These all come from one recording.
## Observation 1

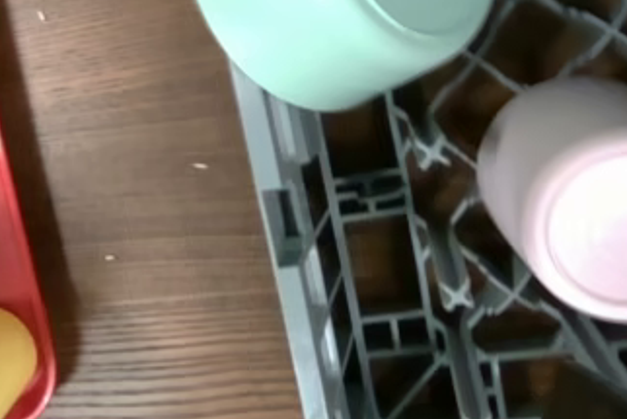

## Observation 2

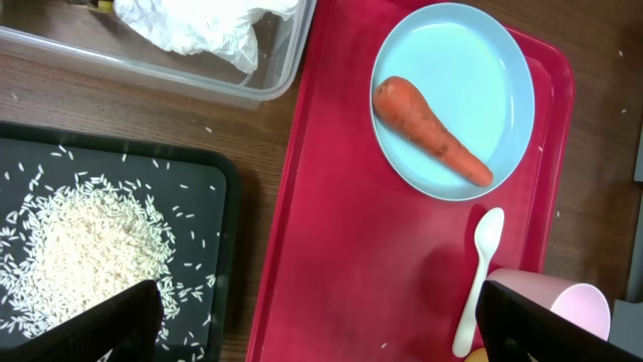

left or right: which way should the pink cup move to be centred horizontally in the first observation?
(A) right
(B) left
B
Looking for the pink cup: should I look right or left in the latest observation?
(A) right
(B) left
A
